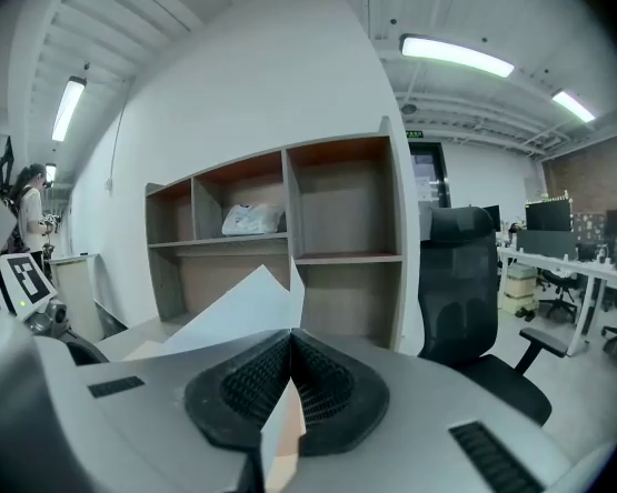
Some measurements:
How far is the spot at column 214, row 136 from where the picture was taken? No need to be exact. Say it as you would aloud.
Five hundred forty millimetres
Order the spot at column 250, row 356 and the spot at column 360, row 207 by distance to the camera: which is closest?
The spot at column 250, row 356
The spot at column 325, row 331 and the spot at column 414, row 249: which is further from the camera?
The spot at column 325, row 331
